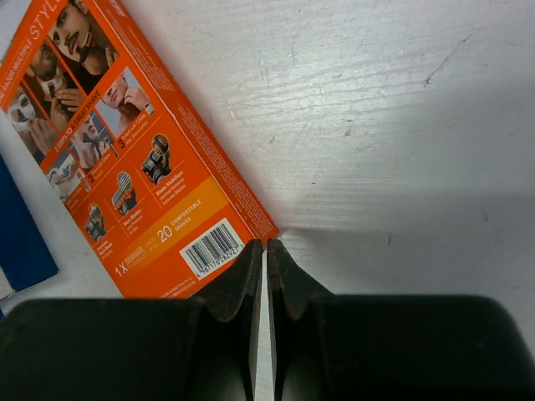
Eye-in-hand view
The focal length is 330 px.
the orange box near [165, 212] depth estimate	6 inches.
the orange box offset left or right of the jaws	Left by 2 inches.
